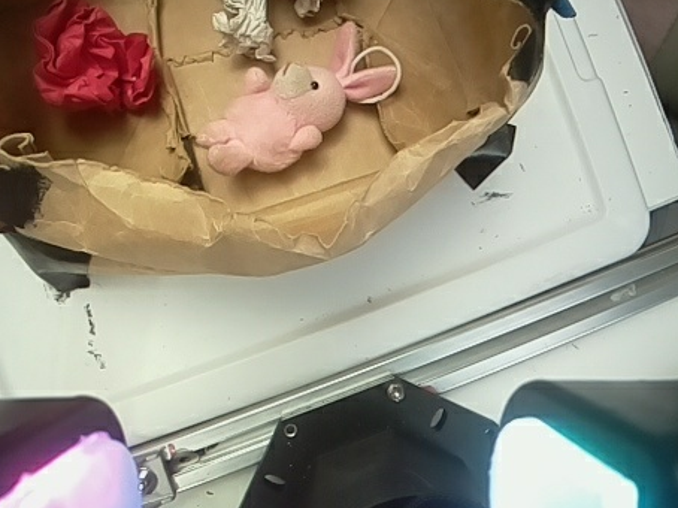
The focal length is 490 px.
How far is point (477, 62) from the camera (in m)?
0.27
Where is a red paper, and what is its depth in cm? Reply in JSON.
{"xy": [94, 66], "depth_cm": 24.1}
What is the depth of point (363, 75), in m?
0.25
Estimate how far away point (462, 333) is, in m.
0.28
